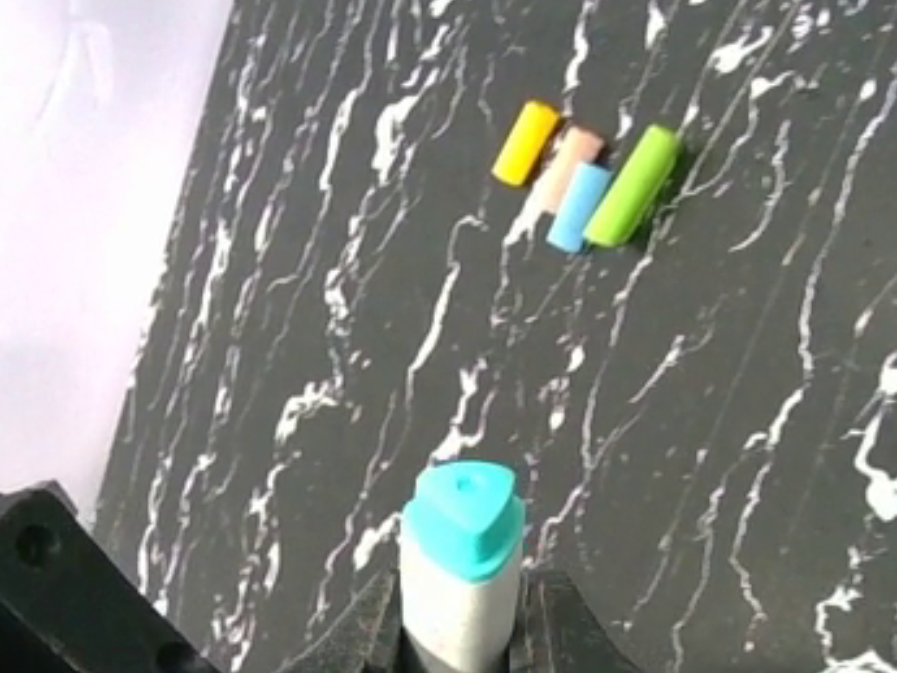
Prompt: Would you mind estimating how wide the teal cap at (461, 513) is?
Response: 0.5 inches.

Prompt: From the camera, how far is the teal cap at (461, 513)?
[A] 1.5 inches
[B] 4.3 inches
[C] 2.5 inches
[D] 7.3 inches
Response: B

